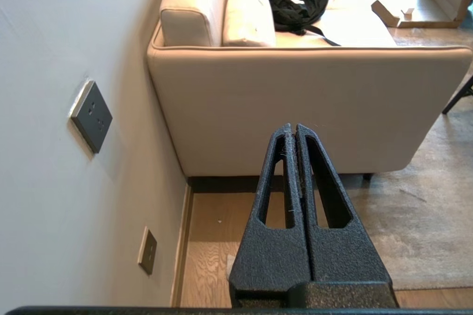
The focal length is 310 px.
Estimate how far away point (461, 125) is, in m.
1.538
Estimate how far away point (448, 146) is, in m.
1.444
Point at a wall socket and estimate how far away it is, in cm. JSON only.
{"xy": [147, 250], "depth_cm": 71.5}
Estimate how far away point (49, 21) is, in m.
0.380
